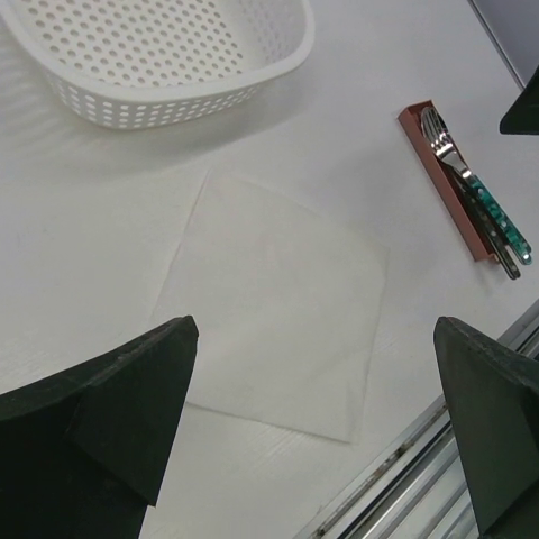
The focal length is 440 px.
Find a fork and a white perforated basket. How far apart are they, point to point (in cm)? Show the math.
Fork: pixel (435, 129), depth ≈ 51.6 cm
White perforated basket: pixel (133, 64), depth ≈ 38.8 cm
Gap in the image plane ≈ 29.9 cm
Depth gap = 51.6 - 38.8 = 12.8 cm
Straight-line distance = √(gap in the image plane² + depth gap²) = √(29.9² + 12.8²) = 32.5 cm
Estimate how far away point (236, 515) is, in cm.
33.7
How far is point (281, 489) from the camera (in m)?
0.357
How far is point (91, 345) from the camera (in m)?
0.321
